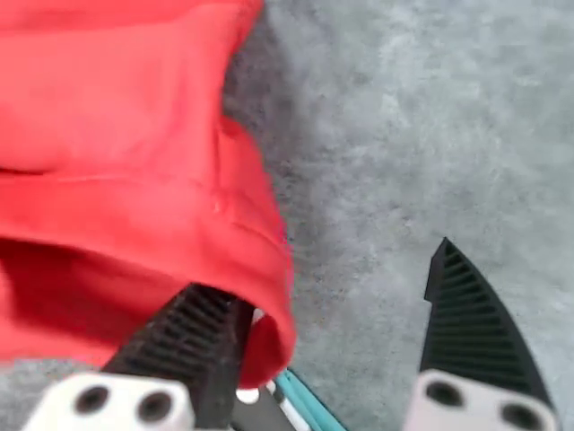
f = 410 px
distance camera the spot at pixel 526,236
16 centimeters
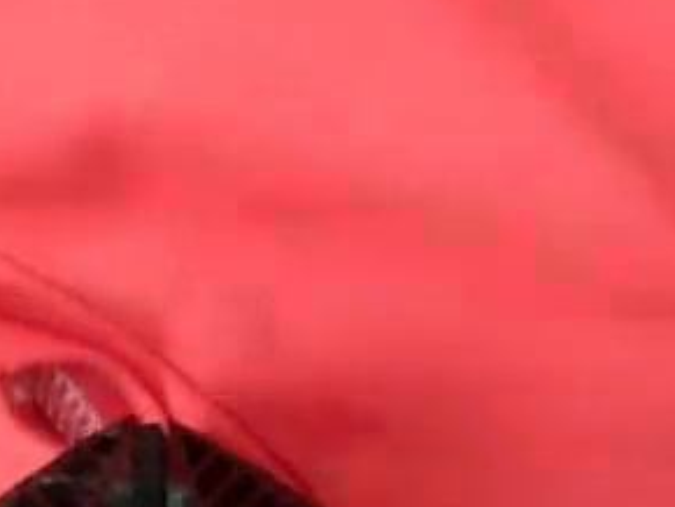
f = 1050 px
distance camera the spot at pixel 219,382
14 centimeters
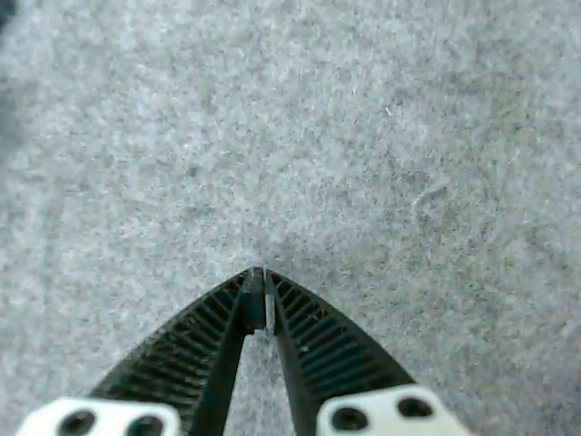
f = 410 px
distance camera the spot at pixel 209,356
9 centimeters
